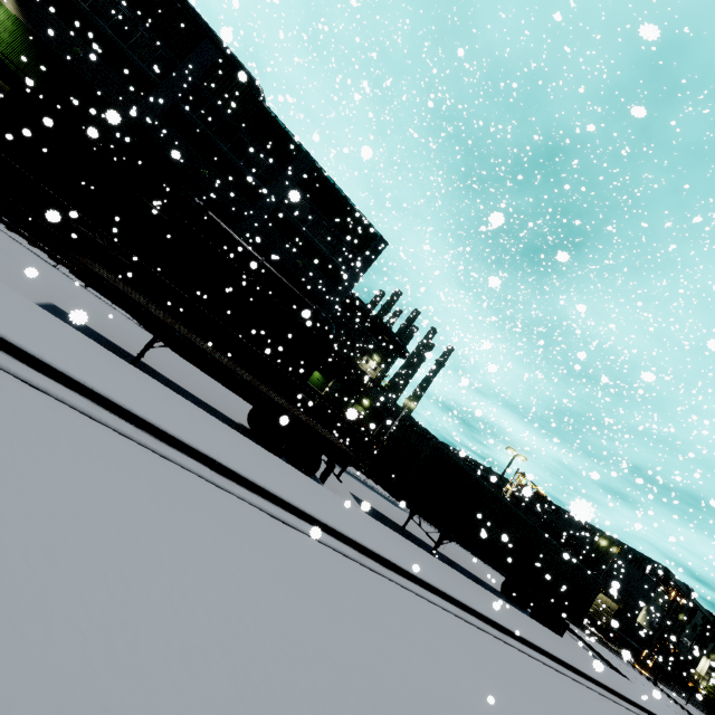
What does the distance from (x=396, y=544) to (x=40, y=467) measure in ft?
30.5

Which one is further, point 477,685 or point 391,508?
point 391,508

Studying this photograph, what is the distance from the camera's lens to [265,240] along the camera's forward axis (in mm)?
24953

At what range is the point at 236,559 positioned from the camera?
4660 millimetres

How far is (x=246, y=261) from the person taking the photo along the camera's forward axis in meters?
23.4

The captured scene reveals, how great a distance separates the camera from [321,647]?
4246 mm

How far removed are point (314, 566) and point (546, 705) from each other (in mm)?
6819

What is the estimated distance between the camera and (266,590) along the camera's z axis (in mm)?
4500

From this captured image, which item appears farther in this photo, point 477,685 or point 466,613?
point 466,613

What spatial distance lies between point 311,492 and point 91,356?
18.9 ft

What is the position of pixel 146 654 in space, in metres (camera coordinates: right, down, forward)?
(-1.60, 2.25, 2.71)

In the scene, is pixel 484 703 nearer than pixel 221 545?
No

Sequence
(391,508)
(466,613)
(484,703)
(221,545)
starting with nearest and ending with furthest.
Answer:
(221,545)
(484,703)
(466,613)
(391,508)

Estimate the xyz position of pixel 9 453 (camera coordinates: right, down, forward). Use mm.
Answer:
(-3491, 958, 3586)

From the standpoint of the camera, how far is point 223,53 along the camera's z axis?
22.9 meters

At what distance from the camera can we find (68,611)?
260 centimetres

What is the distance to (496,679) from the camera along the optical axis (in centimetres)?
729

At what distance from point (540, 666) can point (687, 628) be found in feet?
328

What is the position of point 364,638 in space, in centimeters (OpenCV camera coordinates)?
(10, 404, 514)

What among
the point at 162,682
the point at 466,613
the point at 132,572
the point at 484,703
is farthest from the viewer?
the point at 466,613

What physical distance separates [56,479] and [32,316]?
464cm

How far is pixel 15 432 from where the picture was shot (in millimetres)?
3914

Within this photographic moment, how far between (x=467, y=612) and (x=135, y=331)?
47.1 ft
